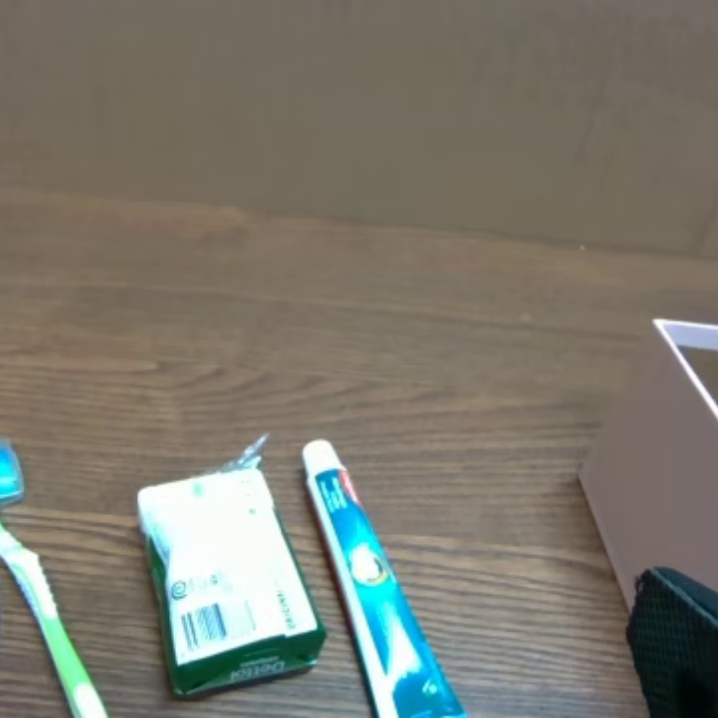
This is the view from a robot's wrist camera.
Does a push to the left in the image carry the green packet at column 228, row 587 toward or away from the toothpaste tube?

away from

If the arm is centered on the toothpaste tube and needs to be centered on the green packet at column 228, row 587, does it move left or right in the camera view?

left

